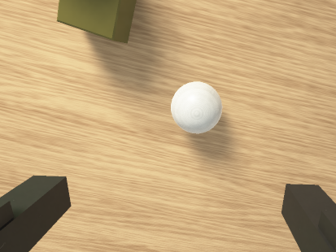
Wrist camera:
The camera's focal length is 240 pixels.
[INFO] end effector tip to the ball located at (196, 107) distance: 143 millimeters.
